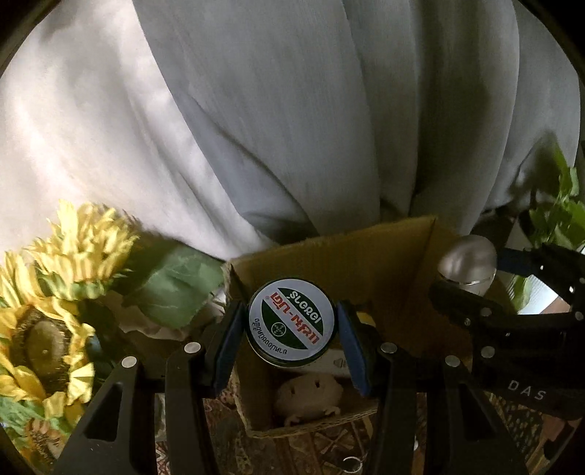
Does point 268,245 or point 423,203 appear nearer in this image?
point 423,203

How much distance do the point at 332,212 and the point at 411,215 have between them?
4.26 inches

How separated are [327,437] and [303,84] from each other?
0.317 metres

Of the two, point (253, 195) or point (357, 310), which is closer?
point (253, 195)

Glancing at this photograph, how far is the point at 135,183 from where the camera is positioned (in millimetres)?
136

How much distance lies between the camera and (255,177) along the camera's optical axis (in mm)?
227

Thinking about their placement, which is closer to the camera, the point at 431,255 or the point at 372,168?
the point at 372,168

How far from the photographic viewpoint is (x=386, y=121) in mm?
141

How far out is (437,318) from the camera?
234 millimetres

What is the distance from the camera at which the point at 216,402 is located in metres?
0.222

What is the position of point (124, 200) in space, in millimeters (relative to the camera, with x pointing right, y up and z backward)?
(-129, 37, -137)

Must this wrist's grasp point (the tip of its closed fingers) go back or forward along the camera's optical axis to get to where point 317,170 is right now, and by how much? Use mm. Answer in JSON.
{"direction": "forward", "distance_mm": 25}

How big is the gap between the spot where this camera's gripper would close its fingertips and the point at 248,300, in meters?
0.097

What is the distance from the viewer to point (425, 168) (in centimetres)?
19.8

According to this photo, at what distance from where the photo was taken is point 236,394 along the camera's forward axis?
0.358 ft

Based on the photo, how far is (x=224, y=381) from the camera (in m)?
0.071

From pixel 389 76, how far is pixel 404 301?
0.287m

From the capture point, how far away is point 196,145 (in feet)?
0.651

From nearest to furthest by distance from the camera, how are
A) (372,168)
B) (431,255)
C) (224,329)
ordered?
(224,329)
(372,168)
(431,255)

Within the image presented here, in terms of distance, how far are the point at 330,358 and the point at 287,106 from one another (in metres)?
0.248

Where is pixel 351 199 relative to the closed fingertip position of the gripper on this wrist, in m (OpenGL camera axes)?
(0.052, 0.076, -0.049)

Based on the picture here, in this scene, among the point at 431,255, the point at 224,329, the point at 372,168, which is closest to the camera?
the point at 224,329

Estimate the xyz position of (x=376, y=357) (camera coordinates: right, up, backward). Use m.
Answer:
(0.032, -0.040, -0.071)

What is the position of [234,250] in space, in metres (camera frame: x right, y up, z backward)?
(-0.058, -0.003, -0.229)

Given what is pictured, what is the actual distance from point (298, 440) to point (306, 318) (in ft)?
0.646

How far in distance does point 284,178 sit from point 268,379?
0.656ft

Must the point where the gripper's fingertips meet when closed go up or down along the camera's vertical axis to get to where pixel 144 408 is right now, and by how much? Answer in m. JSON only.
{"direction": "down", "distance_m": 0.018}
